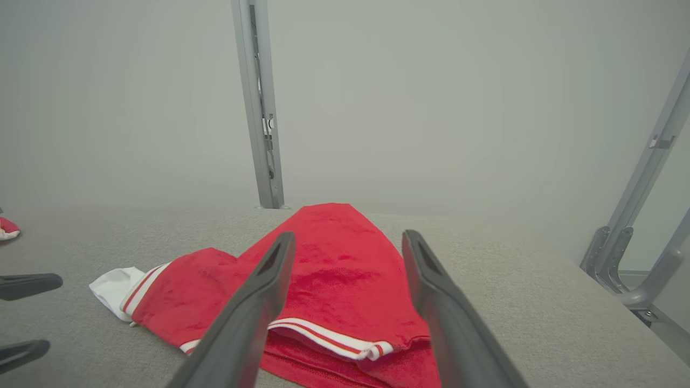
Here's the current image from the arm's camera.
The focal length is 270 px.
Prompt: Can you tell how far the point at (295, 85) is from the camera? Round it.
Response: roughly 0.65 m

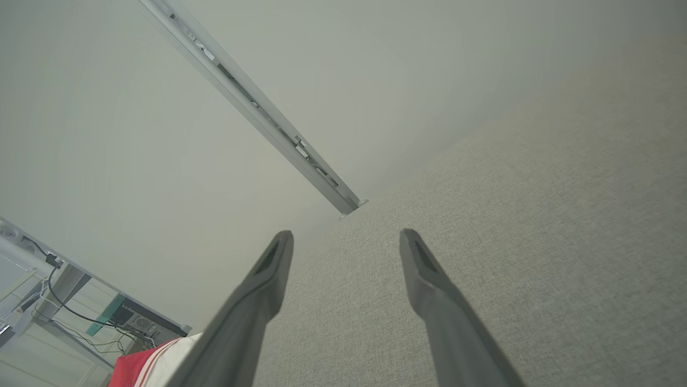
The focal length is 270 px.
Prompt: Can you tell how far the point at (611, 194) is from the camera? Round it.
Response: roughly 0.18 m

